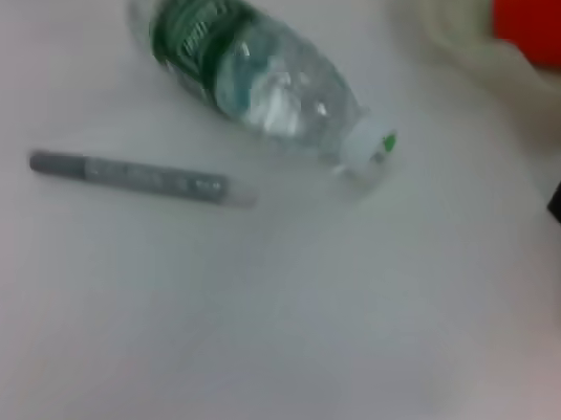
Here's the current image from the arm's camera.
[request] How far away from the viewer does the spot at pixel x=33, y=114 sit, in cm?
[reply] 39.9cm
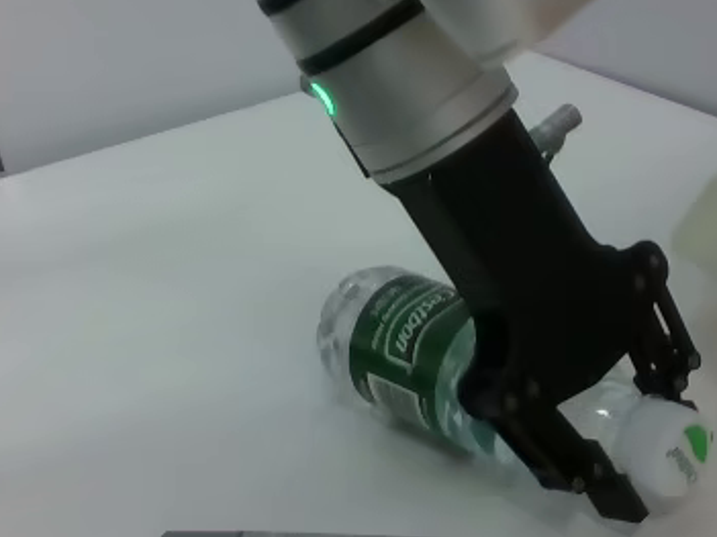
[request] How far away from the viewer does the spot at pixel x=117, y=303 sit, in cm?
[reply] 69.0cm
